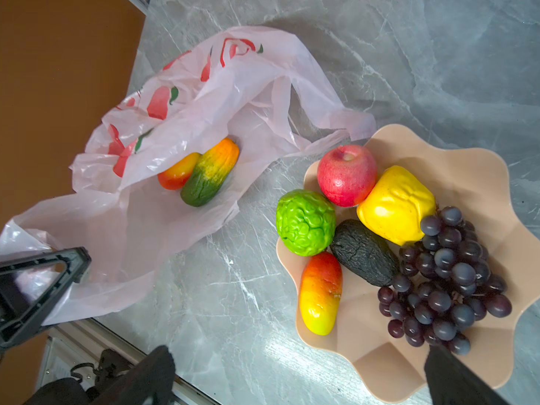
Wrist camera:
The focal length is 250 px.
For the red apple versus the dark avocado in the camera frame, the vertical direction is up.
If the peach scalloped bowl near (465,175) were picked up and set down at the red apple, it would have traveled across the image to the left.
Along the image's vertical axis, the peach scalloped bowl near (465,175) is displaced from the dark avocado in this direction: up.
